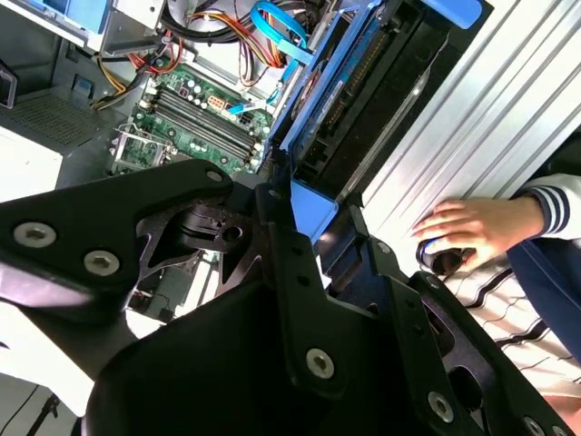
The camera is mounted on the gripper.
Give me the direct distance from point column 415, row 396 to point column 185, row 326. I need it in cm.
My estimate is 4.5 centimeters.

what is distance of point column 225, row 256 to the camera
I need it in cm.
Its depth is about 11.5 centimeters.

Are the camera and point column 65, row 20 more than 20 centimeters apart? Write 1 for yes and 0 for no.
1

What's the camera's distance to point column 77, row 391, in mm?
Looks like 60 millimeters.

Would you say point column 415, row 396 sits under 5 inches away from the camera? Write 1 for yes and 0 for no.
1

